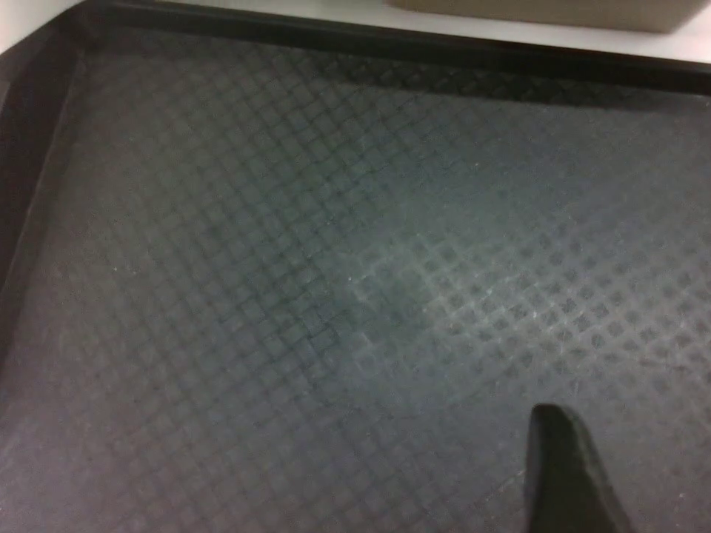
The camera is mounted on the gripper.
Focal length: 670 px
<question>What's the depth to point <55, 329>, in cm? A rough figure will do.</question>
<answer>Maybe 34 cm.</answer>
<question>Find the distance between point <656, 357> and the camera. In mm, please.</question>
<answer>Around 298 mm.</answer>
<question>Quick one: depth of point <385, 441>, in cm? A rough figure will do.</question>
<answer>Maybe 30 cm.</answer>
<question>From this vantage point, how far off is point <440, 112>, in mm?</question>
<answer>The camera is 348 mm from point <440, 112>.</answer>
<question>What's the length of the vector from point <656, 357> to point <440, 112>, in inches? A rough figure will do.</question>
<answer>About 6 in, straight-line.</answer>
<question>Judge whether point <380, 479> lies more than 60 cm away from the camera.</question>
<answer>No.</answer>
